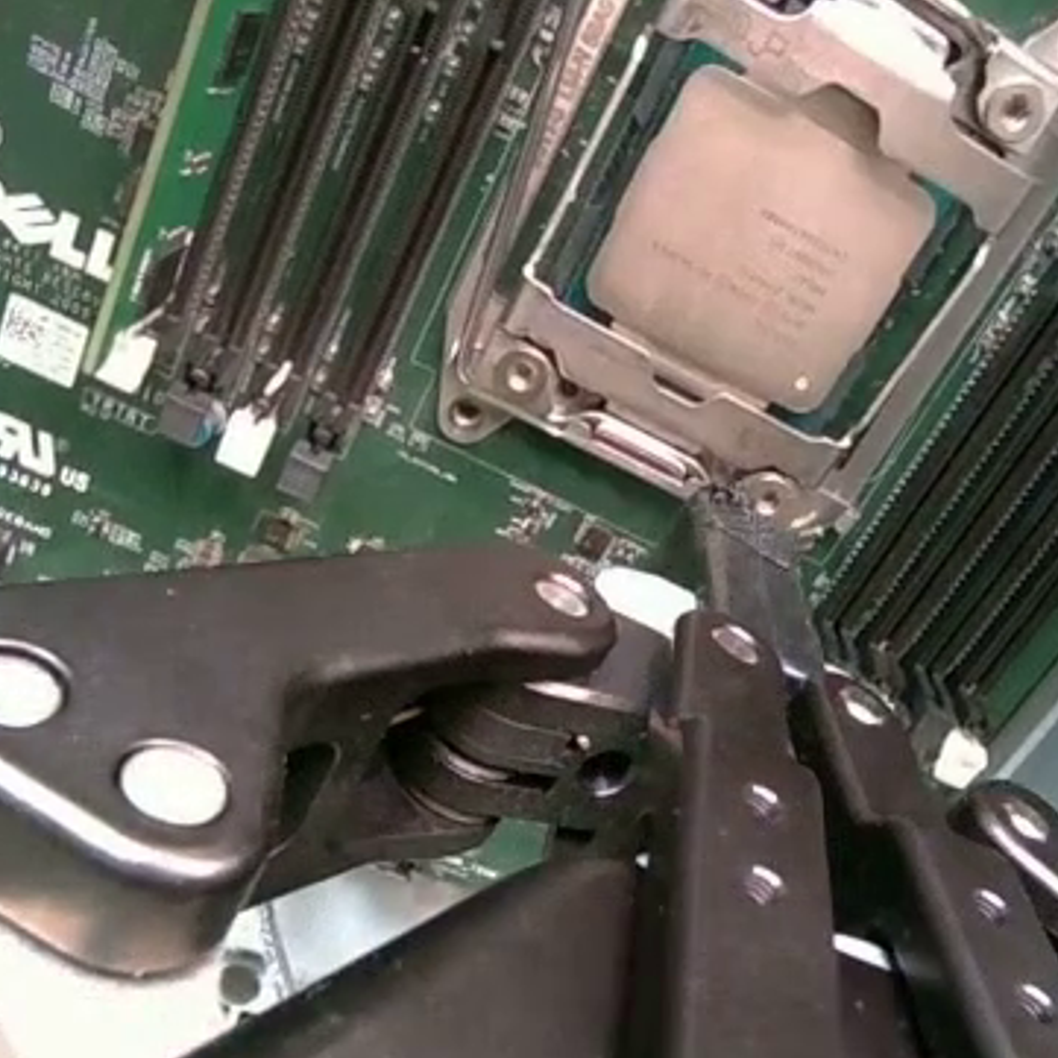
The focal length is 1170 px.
Input: How wide is the chip at (757, 253), for grasping purposes?
Output: Roughly 1.7 in.
Input: depth from camera for the chip at (757, 253)
Output: Roughly 6.9 in.
